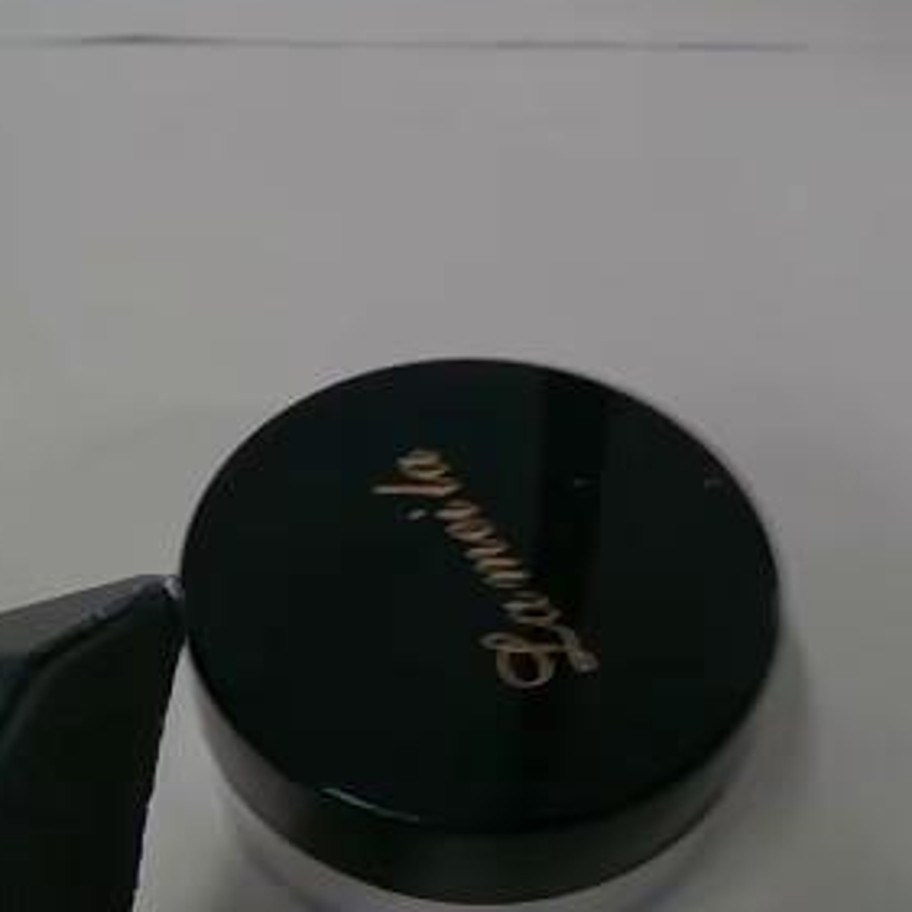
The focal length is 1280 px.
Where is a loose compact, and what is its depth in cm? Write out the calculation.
Location: (478, 644)
Endpoints: (186, 662), (777, 662)
Apparent span = 777 - 186 = 591 px
True span ≈ 4.7 cm
Depth = focal length · true span / apparent span = 1280 · 4.7 / 591 = 10.2 cm
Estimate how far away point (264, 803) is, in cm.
9.4
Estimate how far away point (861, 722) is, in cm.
12.7
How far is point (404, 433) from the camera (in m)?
0.107
